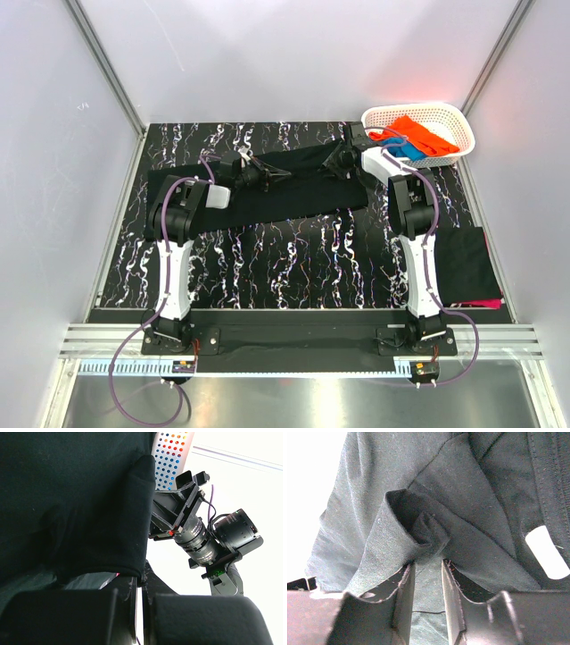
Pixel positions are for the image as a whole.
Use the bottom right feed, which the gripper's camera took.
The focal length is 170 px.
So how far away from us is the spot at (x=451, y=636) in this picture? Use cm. Close to 9.6 centimetres.
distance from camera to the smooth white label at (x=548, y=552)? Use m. Estimated at 0.094 metres.
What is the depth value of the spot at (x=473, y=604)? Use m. Approximately 0.046 metres.
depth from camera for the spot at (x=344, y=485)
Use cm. 19.0 centimetres.
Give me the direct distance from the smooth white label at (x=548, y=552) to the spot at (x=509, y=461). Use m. Roughly 0.053 metres.
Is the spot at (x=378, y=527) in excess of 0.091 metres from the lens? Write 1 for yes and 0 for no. 1
